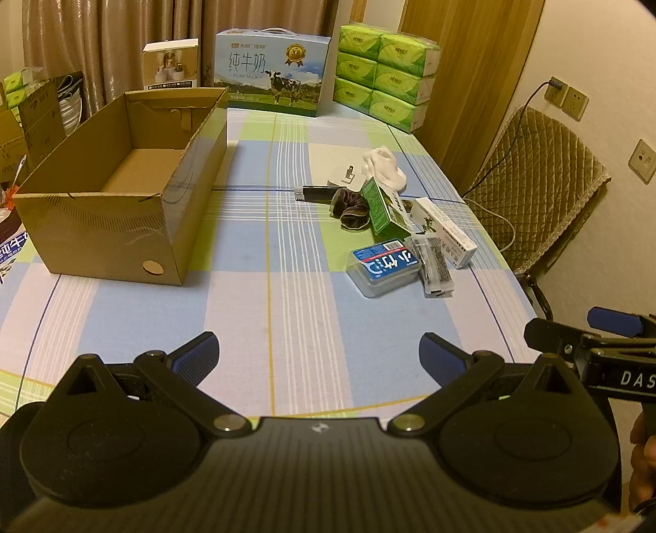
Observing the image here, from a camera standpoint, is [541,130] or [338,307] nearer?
[338,307]

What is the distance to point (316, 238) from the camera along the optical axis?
0.42 meters

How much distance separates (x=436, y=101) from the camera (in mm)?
839

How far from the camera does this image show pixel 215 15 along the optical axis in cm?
108.6

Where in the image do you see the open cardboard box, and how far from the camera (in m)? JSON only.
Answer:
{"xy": [119, 197], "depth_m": 0.230}

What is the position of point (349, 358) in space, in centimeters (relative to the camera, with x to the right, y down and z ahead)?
(3.0, 10.2, 30.5)

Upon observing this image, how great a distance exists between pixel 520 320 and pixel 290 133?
0.58m

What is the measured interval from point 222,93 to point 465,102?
821 mm

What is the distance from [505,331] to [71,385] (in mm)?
443

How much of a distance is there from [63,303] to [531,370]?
16.91 inches

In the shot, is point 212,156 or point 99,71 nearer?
point 212,156

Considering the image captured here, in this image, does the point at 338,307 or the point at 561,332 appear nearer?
the point at 561,332

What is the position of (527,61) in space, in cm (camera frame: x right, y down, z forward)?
(73.7, -70.5, 72.1)

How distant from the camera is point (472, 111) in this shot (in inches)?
34.92

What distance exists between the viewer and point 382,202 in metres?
0.42

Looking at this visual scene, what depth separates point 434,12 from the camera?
610 millimetres

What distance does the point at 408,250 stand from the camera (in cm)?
38.9

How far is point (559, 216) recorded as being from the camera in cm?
66.5
